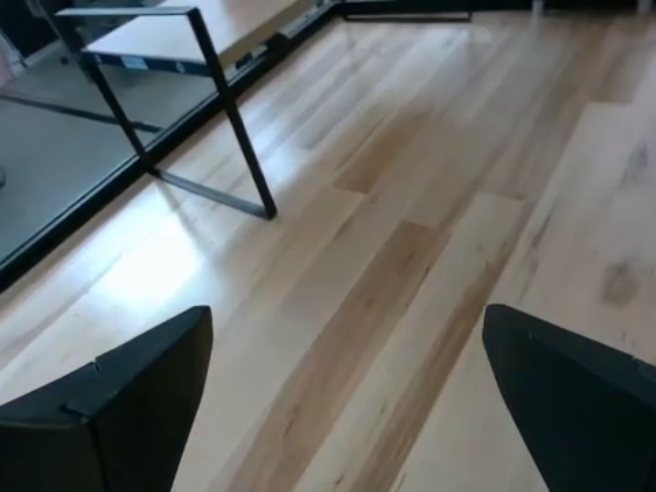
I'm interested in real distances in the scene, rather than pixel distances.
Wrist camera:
How distant is the point at 172,89 from the point at 125,178? Use a full sentence.

The Euclidean distance from the point at 125,178 to the point at 172,89 measures 111.7 inches.

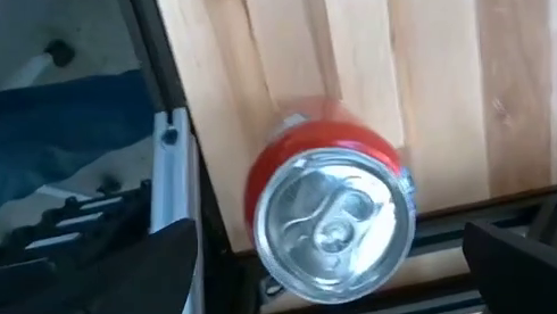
How distant is the point at 415,138 from the point at 158,0? Use a full sentence.

The Euclidean distance from the point at 158,0 to the point at 415,138 measures 7.0 inches.

